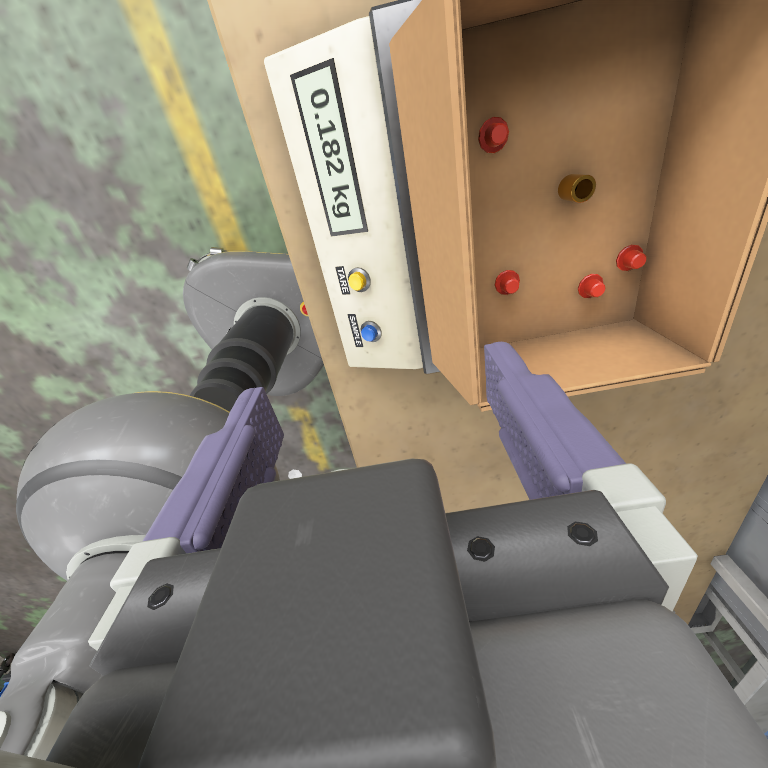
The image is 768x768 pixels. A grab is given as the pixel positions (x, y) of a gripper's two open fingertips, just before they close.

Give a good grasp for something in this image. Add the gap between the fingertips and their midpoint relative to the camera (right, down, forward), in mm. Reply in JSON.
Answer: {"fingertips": [[540, 188], [602, 186]], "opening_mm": 52, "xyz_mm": [157, -164, 298]}

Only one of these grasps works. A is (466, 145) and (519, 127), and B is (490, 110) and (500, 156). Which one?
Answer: B

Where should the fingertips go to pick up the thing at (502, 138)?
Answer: [[487, 85], [497, 179]]

